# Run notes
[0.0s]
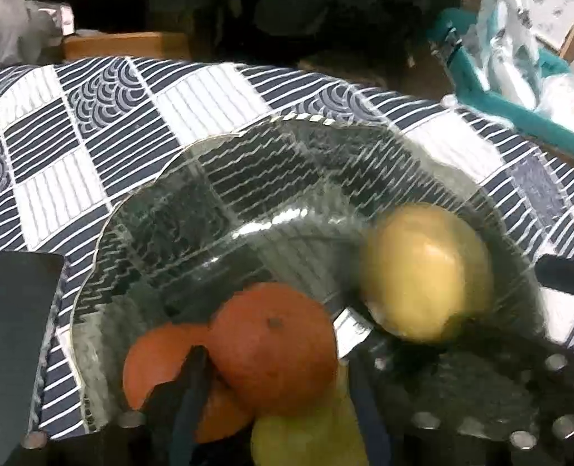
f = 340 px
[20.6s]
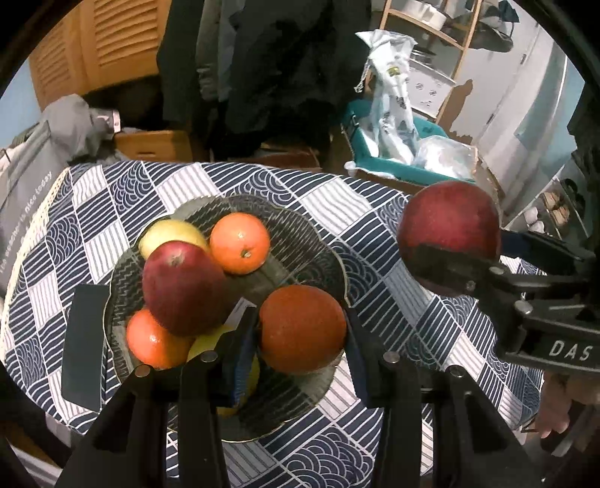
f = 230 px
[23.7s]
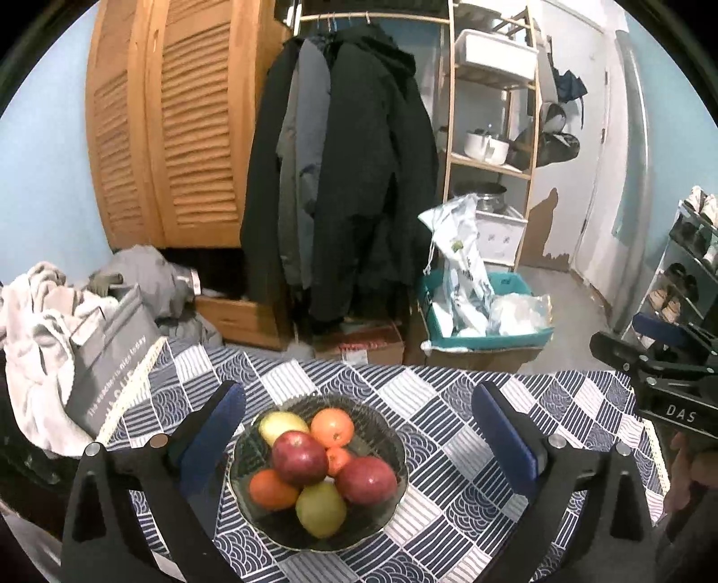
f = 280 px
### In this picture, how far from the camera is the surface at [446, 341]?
The depth is 23.7 inches.

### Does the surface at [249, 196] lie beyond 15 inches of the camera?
yes

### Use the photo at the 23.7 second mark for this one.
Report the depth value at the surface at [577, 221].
Somewhere near 55.5 inches.

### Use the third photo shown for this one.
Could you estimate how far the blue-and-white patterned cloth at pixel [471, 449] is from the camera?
Its depth is about 14.4 inches.

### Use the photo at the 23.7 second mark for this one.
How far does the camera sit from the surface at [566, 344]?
About 42.0 inches.

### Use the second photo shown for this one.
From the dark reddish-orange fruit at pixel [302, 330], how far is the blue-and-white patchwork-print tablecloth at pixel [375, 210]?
10.1 inches

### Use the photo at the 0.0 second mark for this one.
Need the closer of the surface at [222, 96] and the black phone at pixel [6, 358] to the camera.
I'd say the black phone at pixel [6, 358].

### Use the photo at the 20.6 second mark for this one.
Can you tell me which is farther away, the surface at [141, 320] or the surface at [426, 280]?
The surface at [141, 320] is farther.

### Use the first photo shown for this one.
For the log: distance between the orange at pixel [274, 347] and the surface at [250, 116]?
8.4 inches

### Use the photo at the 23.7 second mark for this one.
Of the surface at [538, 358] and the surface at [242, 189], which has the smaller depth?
The surface at [242, 189] is nearer the lens.

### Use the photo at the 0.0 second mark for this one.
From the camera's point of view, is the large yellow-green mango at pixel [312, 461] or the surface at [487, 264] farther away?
The surface at [487, 264], I'd say.

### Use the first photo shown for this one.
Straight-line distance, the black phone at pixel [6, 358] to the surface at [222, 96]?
Around 10.1 inches.

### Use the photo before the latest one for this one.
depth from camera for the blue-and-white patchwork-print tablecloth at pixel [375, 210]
The depth is 12.0 inches.

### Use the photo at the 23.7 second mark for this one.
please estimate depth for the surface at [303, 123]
The camera is 19.3 inches from the surface at [303, 123].

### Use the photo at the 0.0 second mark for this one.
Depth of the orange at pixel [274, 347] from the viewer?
3.7 inches or so.

